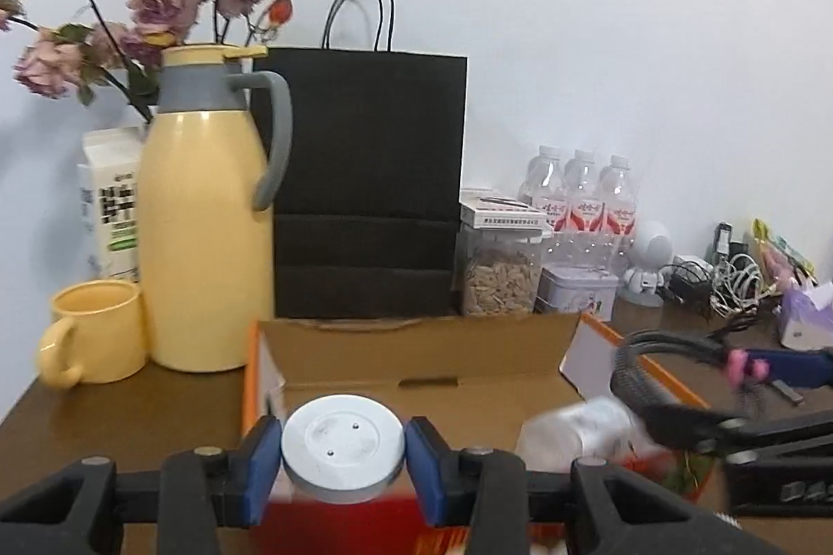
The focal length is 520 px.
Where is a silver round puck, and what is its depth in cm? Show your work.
Location: (342, 445)
Endpoints: (282, 449), (405, 449)
Size in the image = 405 - 282 = 123 px
Real size ≈ 3.2 cm
Depth = focal length * real size / size in the image = 520 * 3.2 / 123 = 13.5 cm
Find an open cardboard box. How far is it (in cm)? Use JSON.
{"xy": [418, 366], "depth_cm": 48.2}
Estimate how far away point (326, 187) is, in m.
0.598
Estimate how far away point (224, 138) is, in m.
0.440
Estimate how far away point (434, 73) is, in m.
0.551
